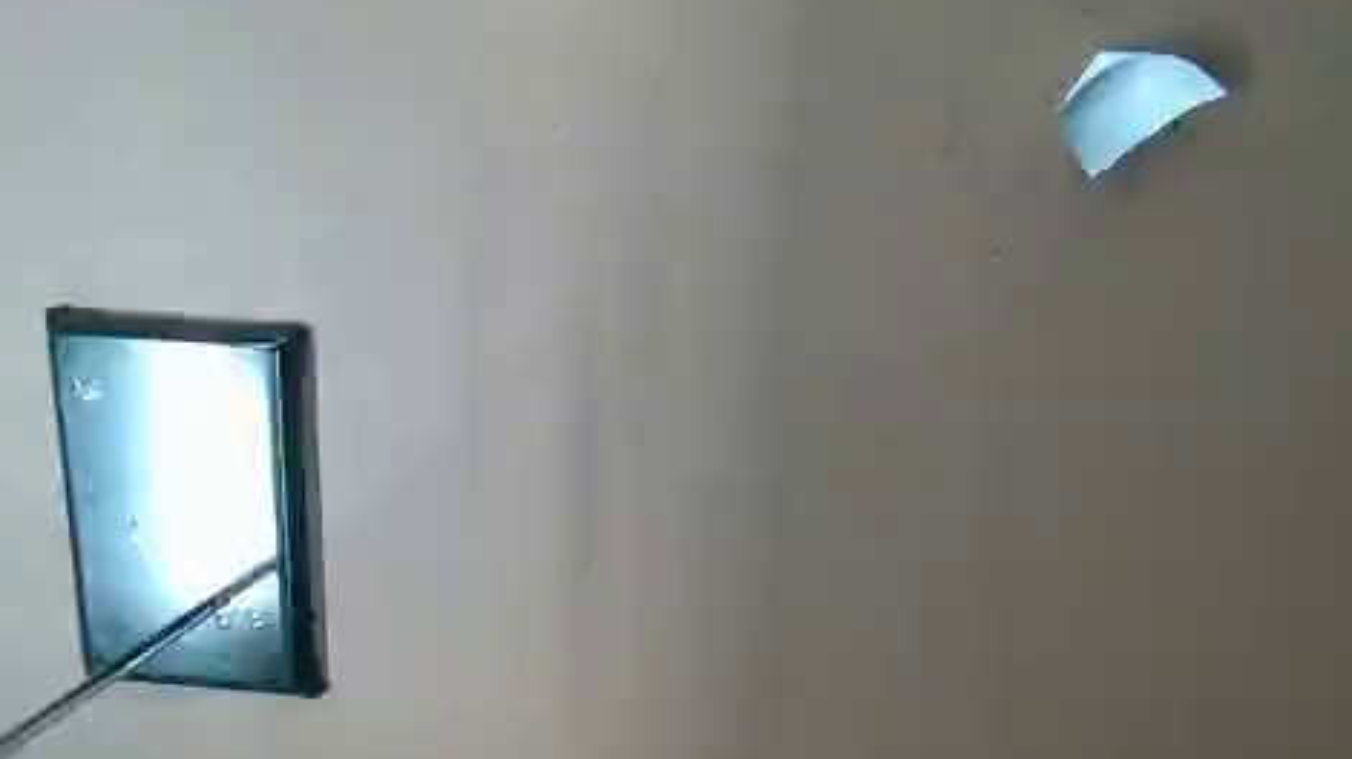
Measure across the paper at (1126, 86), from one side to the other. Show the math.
Real span ≈ 4.7 cm
Opposite edges: (1102, 48), (1157, 133)
Span in the image = √((1157 - 1102)² + (133 - 48)²) = 101 px
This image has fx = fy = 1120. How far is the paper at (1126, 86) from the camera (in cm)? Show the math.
Distance = focal length × real span / span in the image = 1120 × 4.7 / 101 = 52.1 cm
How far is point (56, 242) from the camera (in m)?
0.56
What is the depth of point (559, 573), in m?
0.60
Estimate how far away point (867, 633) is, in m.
0.60
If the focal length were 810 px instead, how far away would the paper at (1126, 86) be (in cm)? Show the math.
Distance = focal length × real span / span in the image = 810 × 4.7 / 101 = 37.7 cm
